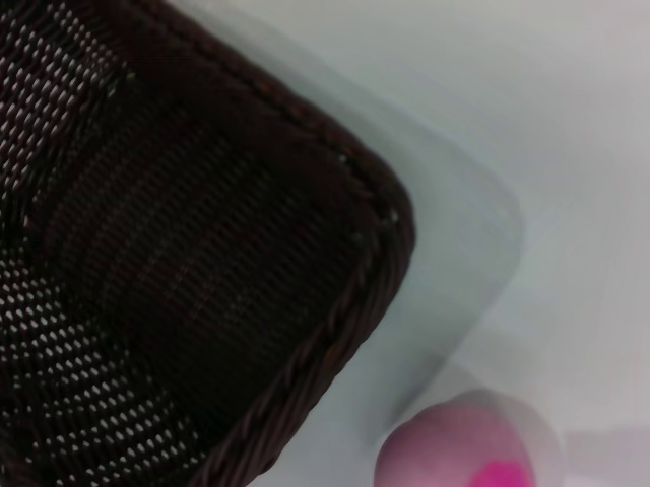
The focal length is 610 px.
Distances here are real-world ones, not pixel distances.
Straight-line distance, the point at x=110, y=132 to the point at x=87, y=225: 6.1 centimetres.
The range from the camera to the point at x=605, y=98 is 30.1 centimetres.
Looking through the camera, the point at x=110, y=132 is about 38.7 centimetres away.
The point at x=235, y=407 sits 31.5 centimetres from the camera.
